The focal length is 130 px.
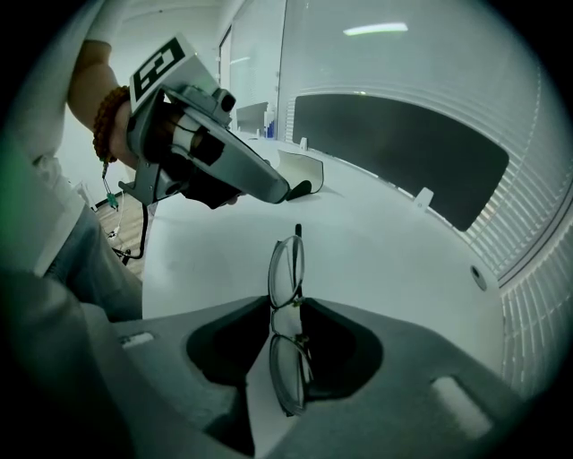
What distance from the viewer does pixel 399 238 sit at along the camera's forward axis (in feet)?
0.625

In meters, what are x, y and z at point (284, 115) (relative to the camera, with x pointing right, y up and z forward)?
(-0.016, 0.652, 0.641)

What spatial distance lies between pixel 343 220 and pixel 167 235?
281 millimetres

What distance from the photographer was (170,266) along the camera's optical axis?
0.133 m

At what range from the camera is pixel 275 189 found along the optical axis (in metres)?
0.094

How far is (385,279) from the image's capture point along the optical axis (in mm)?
138

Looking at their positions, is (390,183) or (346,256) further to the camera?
(390,183)

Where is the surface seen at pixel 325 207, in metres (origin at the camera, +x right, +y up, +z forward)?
(0.069, 0.038, 0.237)

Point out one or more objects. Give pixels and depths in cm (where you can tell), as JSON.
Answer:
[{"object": "white table", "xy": [394, 261], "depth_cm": 15.7}, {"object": "glasses case", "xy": [303, 171]}]

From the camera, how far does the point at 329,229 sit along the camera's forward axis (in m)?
0.195

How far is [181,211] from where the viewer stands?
211mm

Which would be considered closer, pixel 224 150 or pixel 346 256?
pixel 224 150

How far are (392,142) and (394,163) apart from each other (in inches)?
2.35

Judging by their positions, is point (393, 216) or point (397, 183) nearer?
point (393, 216)

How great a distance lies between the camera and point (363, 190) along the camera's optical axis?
0.303 metres

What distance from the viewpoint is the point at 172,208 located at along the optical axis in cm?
21.7

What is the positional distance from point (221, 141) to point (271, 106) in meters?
0.911

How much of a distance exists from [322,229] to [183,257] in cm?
19.2
